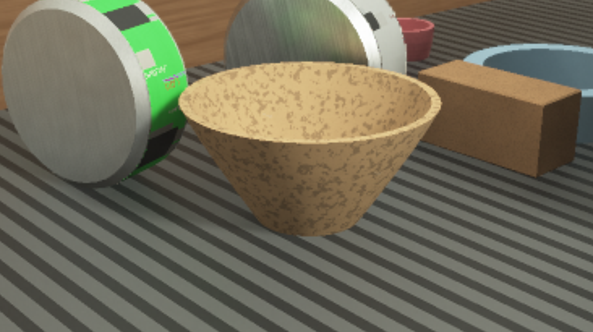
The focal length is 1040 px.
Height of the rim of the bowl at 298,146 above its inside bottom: 5 cm
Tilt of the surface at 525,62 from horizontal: 90°
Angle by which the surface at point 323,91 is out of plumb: 29°
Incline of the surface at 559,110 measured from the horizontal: 90°
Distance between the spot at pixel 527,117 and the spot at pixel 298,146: 14 cm
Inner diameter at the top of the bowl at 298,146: 10 cm
